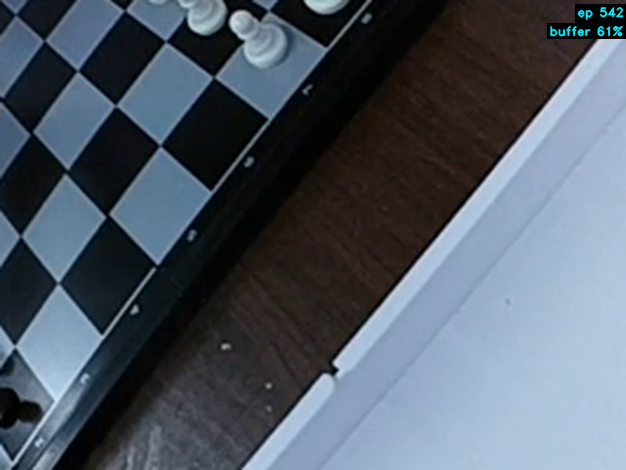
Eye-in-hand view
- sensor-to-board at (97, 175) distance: 297 mm
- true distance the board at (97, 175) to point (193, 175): 45 mm
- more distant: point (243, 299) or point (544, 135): point (243, 299)
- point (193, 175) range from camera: 279 mm
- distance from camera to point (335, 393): 210 mm
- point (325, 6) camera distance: 270 mm
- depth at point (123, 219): 287 mm
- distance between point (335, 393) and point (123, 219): 118 mm
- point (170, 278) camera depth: 272 mm
